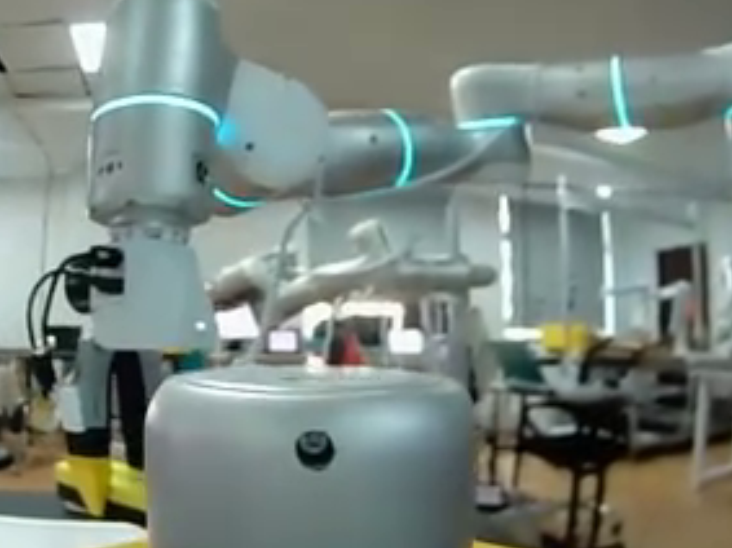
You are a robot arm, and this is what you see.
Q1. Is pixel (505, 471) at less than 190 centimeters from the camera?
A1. No.

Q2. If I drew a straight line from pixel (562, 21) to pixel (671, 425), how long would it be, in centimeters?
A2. roughly 334.4 centimeters

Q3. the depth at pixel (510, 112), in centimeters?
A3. It's 68.0 centimeters away.

